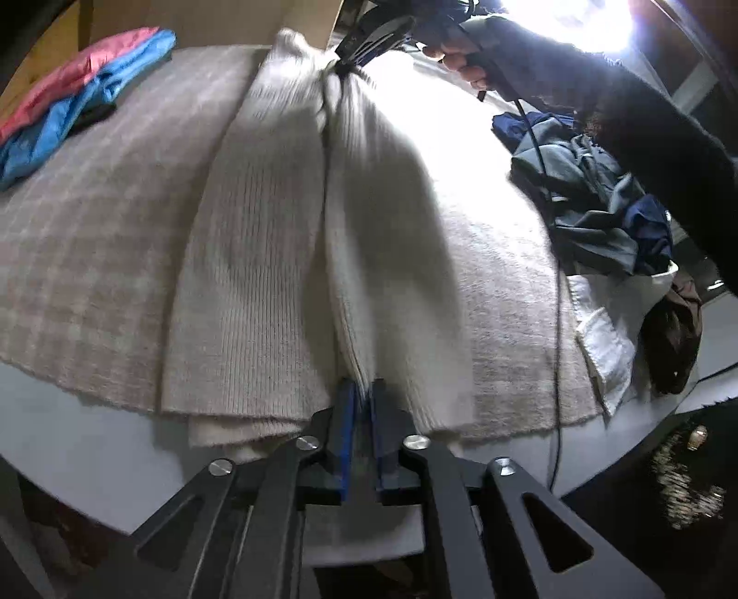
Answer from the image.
Could you estimate how far pixel [318, 166] is from the camera?
Depth: 17.8 cm.
What distance is there between pixel [289, 375] and pixel [238, 319]?
Roughly 4.2 cm.
Report the depth value at pixel [178, 338].
Approximately 13.7 cm.
How far into the scene is pixel [314, 196], counting from the camera?
Roughly 17.3 cm from the viewpoint.
